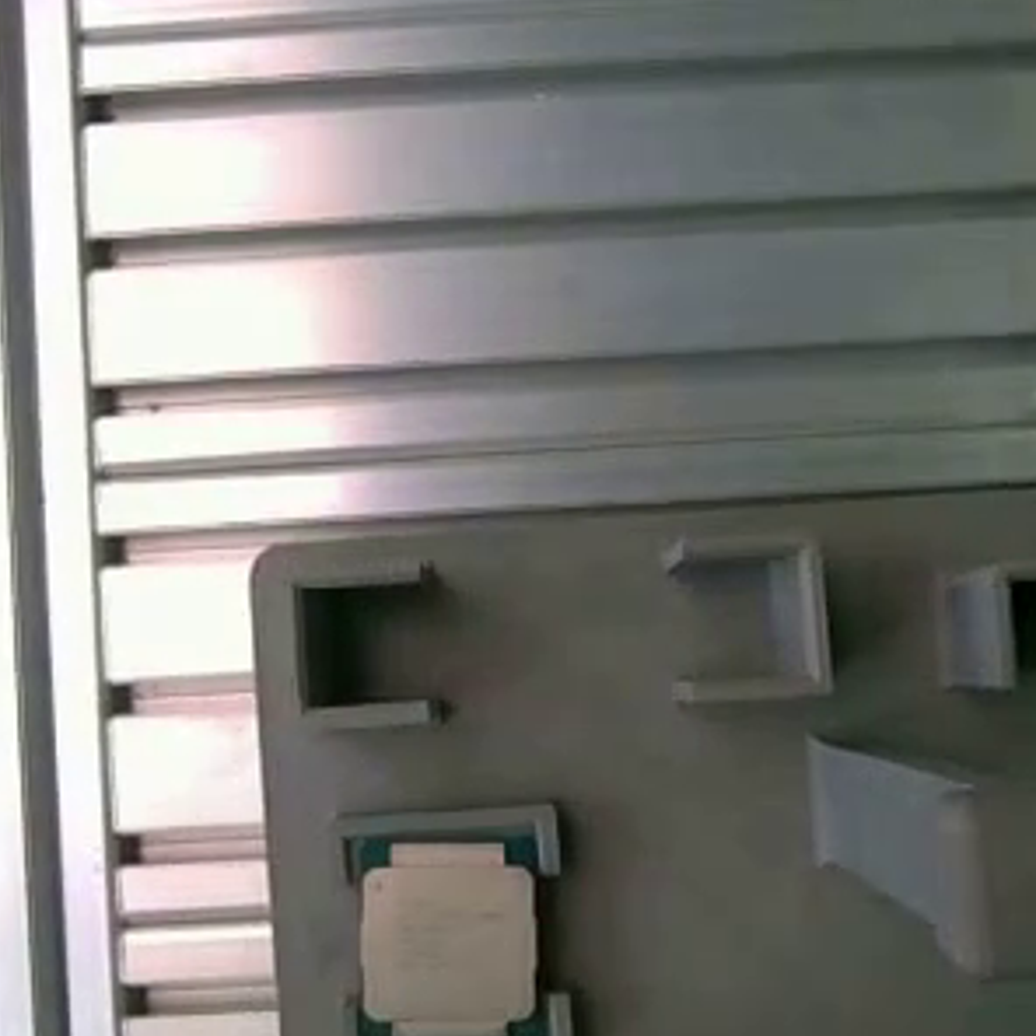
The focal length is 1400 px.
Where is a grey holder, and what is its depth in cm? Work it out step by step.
Position in the image: (1006, 866)
Edge pixels: (949, 952), (980, 780)
Size in the image = √((980 − 949)² + (952 − 780)²) = 175 px
Physical size ≈ 2.9 cm
Distance from the camera = focal length × physical size ÷ size in the image = 1400 × 2.9 ÷ 175 = 23.2 cm
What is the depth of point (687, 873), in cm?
36.0
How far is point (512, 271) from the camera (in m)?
0.372
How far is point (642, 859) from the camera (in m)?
0.360
